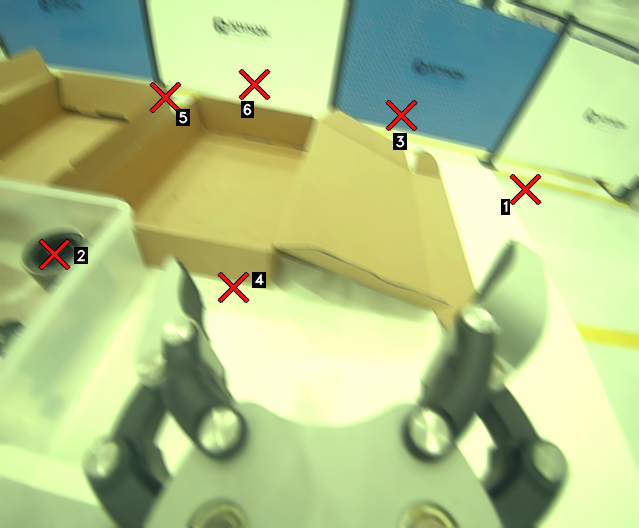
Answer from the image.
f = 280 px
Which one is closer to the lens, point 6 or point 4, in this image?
Point 4

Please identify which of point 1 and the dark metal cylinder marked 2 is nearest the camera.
The dark metal cylinder marked 2

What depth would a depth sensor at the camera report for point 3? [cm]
219.2cm

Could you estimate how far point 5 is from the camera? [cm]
45.4cm

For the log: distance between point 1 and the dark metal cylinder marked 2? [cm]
273.3cm

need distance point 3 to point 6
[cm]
126.2cm

